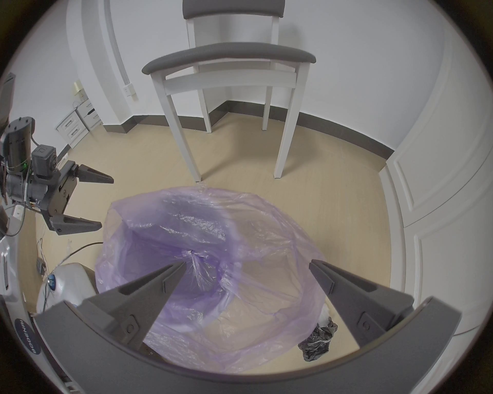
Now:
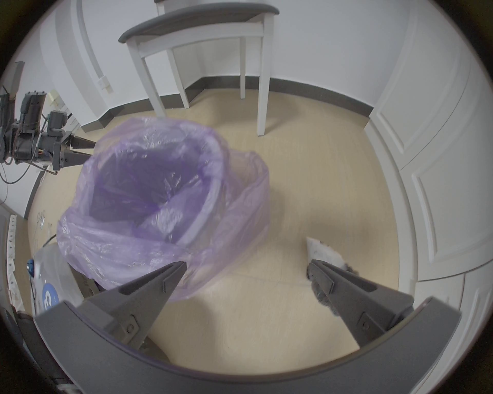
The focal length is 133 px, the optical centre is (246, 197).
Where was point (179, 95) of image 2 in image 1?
[202, 119]
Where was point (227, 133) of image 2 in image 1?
[245, 170]
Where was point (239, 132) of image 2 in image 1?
[257, 171]
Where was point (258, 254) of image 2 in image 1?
[258, 295]
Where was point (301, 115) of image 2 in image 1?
[319, 155]
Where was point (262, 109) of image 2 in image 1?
[282, 156]
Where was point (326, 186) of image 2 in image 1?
[331, 239]
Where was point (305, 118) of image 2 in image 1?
[322, 160]
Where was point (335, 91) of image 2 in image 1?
[356, 130]
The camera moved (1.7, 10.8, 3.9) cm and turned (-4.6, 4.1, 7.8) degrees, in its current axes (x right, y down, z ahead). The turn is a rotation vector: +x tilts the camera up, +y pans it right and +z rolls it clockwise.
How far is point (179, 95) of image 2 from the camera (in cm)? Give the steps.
Same point in image 1: (202, 119)
Lens distortion: too large to triangulate
Estimated depth ~ 57.1 cm
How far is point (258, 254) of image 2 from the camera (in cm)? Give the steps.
Same point in image 1: (258, 295)
Lens distortion: too large to triangulate
Estimated depth ~ 31.5 cm
